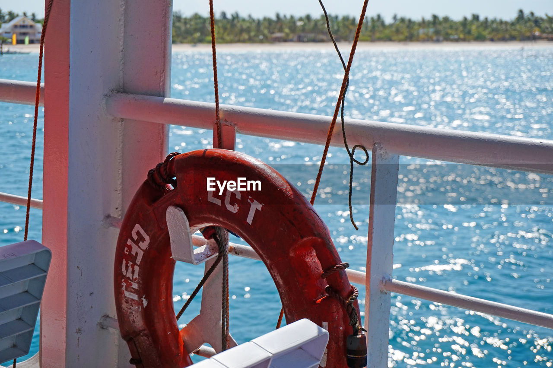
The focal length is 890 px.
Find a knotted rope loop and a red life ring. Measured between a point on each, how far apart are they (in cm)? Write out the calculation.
Knotted rope loop: pixel (162, 174), depth ≈ 280.4 cm
Red life ring: pixel (243, 217), depth ≈ 256.4 cm
Difference across the image ≈ 29.1 cm
Depth difference = 280.4 - 256.4 = 24.0 cm
Distance = sqrt(difference across the image^2 + depth difference^2) = sqrt(29.1^2 + 24.0^2) = 37.7 cm
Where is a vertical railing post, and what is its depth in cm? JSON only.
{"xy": [379, 252], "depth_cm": 262.8}
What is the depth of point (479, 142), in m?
2.427
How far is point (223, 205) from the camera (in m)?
2.614
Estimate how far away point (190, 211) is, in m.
2.696
